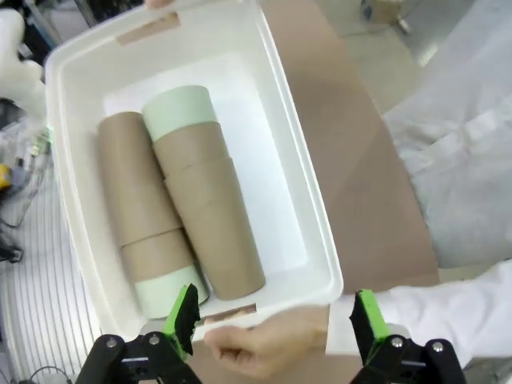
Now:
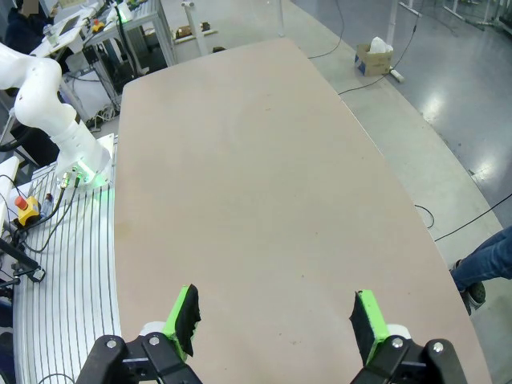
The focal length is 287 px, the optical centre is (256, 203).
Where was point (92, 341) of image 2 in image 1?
[78, 329]
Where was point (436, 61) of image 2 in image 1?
[447, 19]
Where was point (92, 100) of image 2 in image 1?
[70, 30]
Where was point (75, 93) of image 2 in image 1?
[52, 24]
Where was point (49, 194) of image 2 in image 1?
[20, 159]
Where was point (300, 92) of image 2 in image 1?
[313, 58]
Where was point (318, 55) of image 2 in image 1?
out of view
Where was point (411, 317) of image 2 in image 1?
hidden
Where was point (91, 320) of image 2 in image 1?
[76, 306]
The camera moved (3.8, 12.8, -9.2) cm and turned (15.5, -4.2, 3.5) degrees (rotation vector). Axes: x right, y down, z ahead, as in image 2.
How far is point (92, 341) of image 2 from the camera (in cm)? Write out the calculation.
Same point in image 1: (78, 329)
Lens distortion: too large to triangulate
Depth by eye ≈ 57.4 cm
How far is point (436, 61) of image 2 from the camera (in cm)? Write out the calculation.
Same point in image 1: (447, 19)
Lens distortion: too large to triangulate
Depth by eye ≈ 224.2 cm
